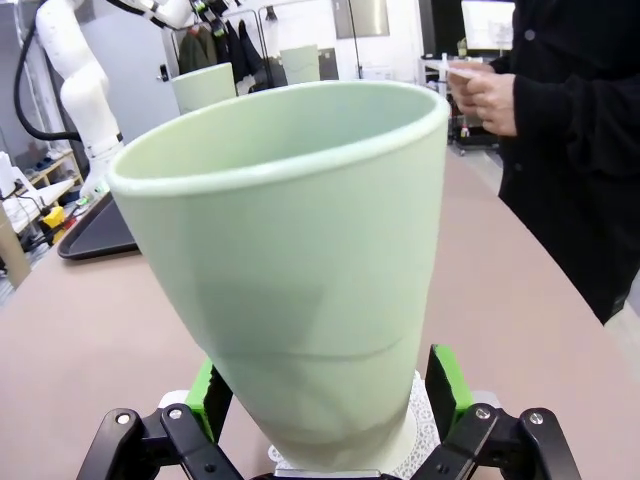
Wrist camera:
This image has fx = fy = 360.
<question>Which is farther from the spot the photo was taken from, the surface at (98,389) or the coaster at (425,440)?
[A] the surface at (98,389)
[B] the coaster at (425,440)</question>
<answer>[A] the surface at (98,389)</answer>
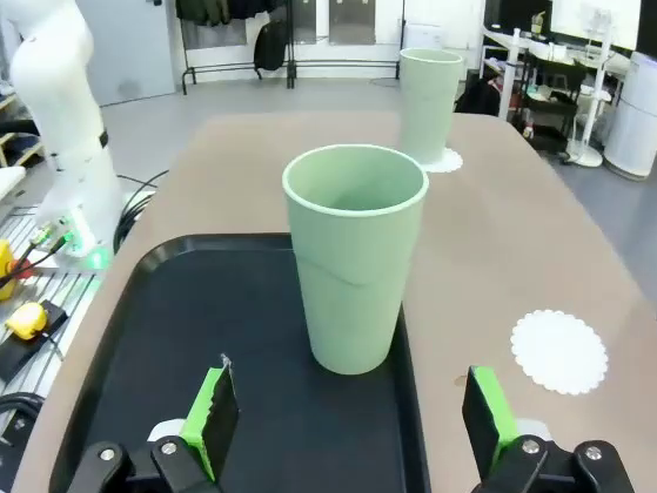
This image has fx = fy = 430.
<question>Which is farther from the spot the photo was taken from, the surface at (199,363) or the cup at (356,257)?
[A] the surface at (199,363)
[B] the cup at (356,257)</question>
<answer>[A] the surface at (199,363)</answer>
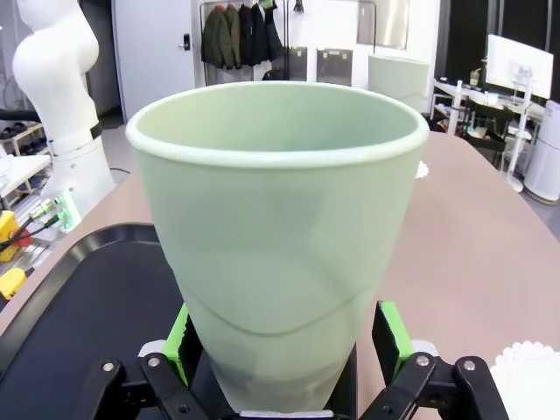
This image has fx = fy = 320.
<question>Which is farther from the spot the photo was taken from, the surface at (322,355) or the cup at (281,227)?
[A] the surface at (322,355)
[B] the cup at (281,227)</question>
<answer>[A] the surface at (322,355)</answer>
